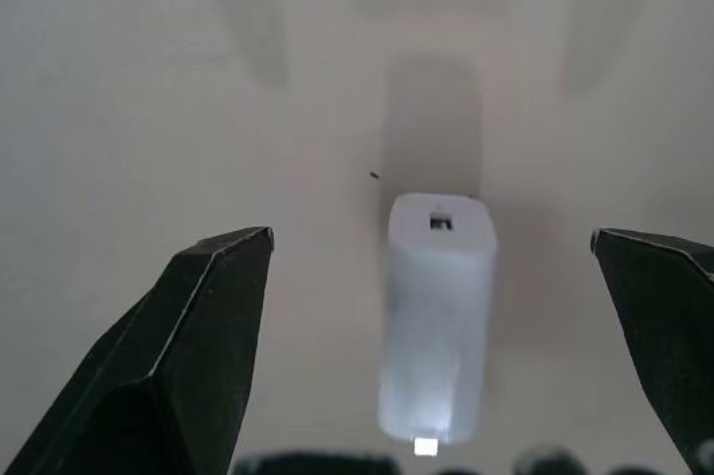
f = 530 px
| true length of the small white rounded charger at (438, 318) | 6 centimetres |
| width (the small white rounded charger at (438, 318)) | 2 centimetres |
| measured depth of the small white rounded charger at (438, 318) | 11 centimetres |
